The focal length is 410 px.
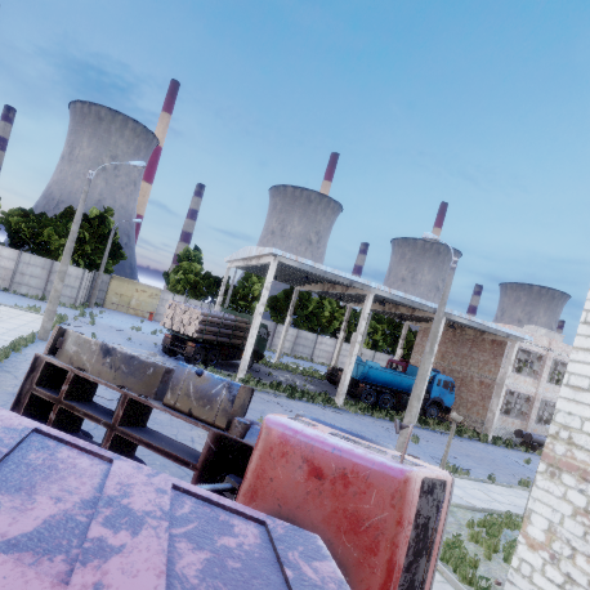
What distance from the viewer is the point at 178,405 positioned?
24.5 ft

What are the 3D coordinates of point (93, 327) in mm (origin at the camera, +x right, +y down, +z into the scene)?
(-14694, 2455, 28646)

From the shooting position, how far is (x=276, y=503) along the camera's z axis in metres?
4.40

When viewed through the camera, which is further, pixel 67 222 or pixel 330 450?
pixel 67 222

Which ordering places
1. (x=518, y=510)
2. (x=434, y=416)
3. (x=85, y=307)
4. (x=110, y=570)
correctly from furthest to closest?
(x=85, y=307) > (x=434, y=416) > (x=518, y=510) > (x=110, y=570)

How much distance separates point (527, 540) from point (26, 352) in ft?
59.7

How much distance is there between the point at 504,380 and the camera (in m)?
32.1

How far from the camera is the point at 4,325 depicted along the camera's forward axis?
2055 cm

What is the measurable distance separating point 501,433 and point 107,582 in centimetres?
3801

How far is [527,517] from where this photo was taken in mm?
8379

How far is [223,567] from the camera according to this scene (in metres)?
2.00

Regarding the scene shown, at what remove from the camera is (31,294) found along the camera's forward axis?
35.4m

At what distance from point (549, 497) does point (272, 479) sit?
6.51 m

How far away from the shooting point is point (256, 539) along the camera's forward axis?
2.35 metres

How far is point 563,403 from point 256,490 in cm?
690

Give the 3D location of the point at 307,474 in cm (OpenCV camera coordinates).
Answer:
(11, 196, 442)

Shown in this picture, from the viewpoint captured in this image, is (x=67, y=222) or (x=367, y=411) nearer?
(x=367, y=411)

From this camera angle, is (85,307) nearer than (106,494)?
No

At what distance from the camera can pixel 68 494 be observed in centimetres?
218

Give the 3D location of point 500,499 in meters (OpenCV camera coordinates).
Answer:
(7.94, 8.04, 16.54)

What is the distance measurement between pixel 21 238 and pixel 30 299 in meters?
9.23

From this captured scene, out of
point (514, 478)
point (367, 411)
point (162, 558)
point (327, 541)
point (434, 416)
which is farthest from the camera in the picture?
point (434, 416)

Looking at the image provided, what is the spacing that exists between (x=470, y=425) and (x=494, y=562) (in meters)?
25.8
